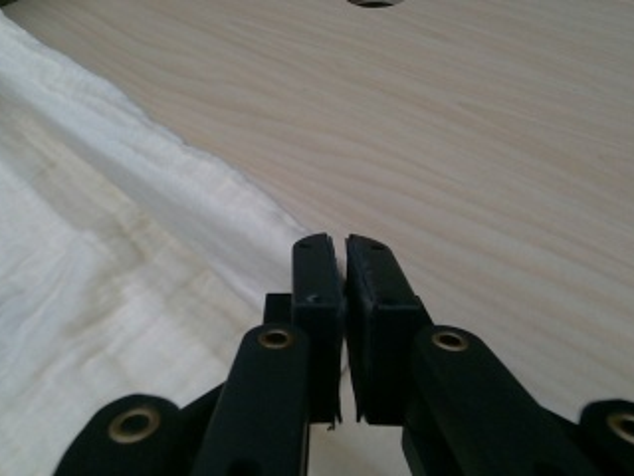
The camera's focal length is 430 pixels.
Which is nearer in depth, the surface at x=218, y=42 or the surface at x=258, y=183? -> surface at x=258, y=183
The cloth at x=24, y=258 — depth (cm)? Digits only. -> 18.9
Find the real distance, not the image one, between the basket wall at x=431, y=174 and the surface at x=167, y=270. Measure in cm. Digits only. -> basket wall not visible
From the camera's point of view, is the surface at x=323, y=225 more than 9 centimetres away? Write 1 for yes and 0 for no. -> 1
